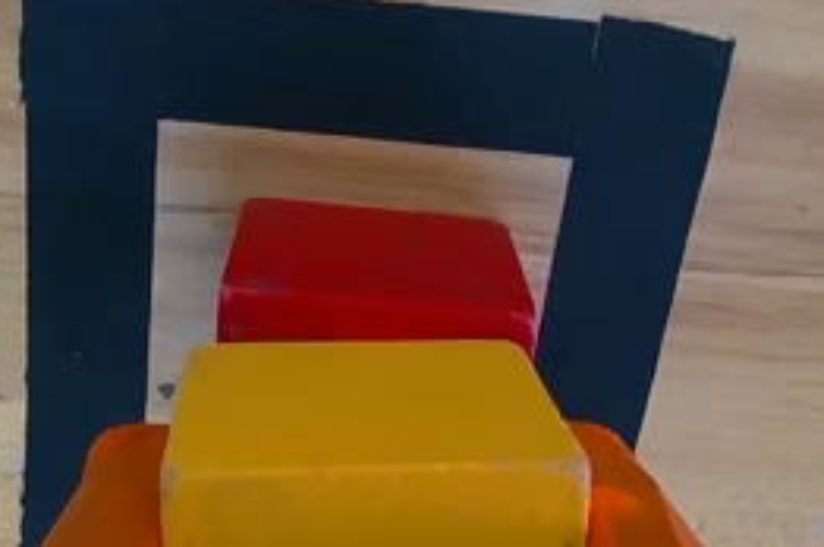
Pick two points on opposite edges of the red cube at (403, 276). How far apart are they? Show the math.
Real size ≈ 4.0 cm
Edge pixels: (226, 269), (528, 281)
Size in the image = √((528 - 226)² + (281 - 269)²) = 302 px
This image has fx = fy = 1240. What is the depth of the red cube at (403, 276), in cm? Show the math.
Depth = focal length × real size / size in the image = 1240 × 4.0 / 302 = 16.4 cm
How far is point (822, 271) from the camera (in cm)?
19.1
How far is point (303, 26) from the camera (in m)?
0.178
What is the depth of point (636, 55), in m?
0.178
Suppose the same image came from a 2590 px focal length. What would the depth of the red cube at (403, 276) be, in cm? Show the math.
Depth = focal length × real size / size in the image = 2590 × 4.0 / 302 = 34.3 cm
